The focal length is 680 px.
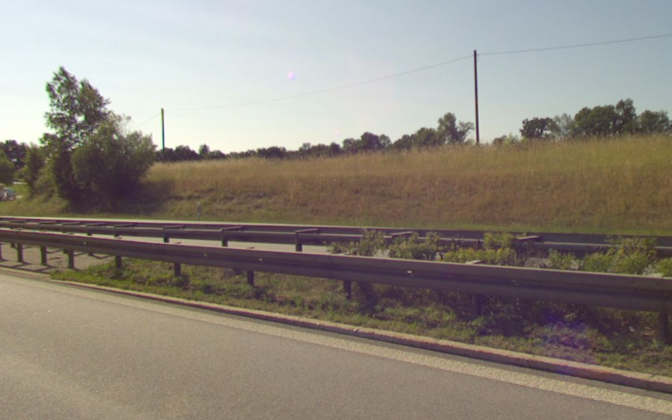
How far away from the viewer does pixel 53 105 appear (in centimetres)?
5981

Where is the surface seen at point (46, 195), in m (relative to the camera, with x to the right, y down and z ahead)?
(-28.45, -1.38, 69.50)

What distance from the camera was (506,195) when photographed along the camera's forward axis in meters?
29.6

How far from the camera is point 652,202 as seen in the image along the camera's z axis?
79.7ft

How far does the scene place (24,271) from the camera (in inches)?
603

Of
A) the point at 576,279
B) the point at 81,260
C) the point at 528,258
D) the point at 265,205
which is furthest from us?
the point at 265,205

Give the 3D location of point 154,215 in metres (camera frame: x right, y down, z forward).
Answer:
(-12.21, 0.31, 47.35)

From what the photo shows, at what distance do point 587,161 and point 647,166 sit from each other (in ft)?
14.7

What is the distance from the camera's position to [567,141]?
3438 centimetres

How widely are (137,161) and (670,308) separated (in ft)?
171

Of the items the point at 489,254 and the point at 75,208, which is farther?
the point at 75,208

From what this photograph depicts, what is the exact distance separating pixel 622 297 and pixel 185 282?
23.7 feet

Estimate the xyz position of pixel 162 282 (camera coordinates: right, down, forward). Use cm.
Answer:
(-284, 116, 1151)

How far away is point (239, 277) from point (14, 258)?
26.4 feet

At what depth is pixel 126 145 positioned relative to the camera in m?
52.6

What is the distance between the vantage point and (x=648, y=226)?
23.2m

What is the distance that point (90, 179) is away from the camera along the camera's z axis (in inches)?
2058

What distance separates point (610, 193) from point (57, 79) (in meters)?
49.1

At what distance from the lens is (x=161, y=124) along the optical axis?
67.6m

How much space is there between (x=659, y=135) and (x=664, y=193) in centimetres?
912

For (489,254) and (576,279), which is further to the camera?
(489,254)

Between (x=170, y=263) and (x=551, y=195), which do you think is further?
(x=551, y=195)

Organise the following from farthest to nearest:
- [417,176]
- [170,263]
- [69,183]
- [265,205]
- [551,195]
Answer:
[69,183], [265,205], [417,176], [551,195], [170,263]
